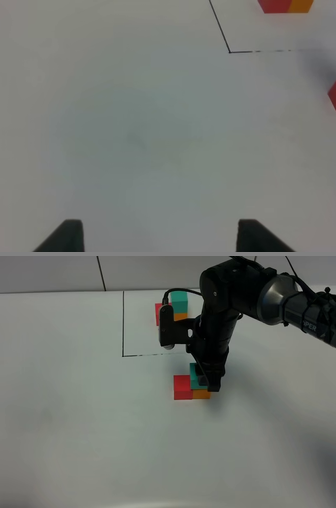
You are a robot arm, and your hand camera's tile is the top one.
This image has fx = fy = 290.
Q1. Fingertips to the scattered red block at (335, 95), what's the distance? Give it in cm. Reply in plain English.
A1. 40.7 cm, roughly.

